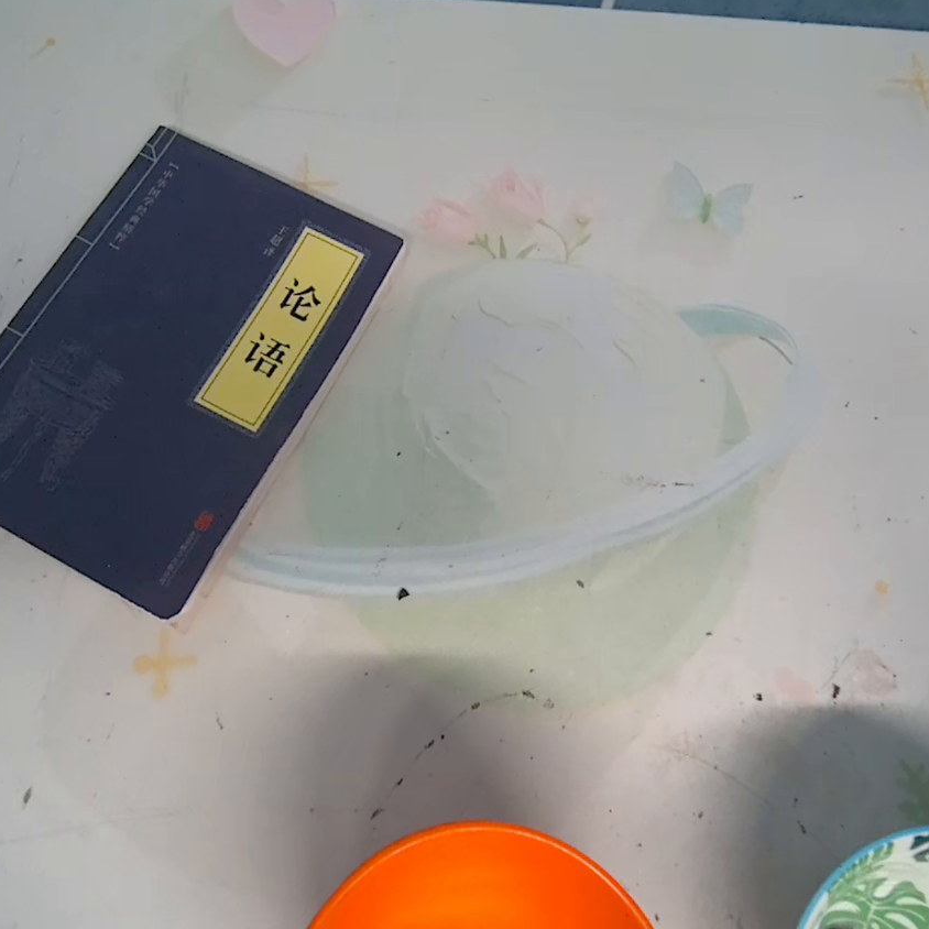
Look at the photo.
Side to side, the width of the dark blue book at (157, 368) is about 12.9 cm.
